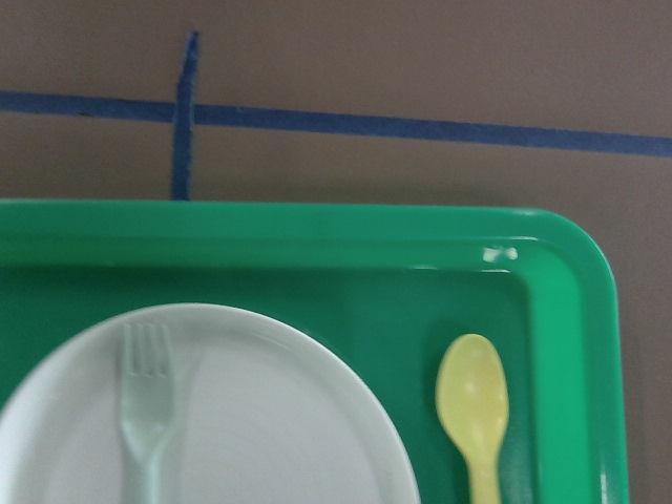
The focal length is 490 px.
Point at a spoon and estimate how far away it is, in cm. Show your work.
Position in the image: (473, 398)
Edges: (439, 418), (507, 418)
Span in pixels = 507 - 439 = 68 px
Physical span ≈ 3.2 cm
Distance from the camera = focal length × physical span / span in pixels = 490 × 3.2 / 68 = 23.1 cm
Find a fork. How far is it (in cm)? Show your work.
Position in the image: (148, 419)
Edges: (120, 413), (175, 413)
Span in pixels = 175 - 120 = 55 px
Physical span ≈ 2.5 cm
Distance from the camera = focal length × physical span / span in pixels = 490 × 2.5 / 55 = 22.3 cm
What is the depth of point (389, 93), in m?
0.240
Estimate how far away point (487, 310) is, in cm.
23.3
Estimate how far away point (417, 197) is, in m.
0.238
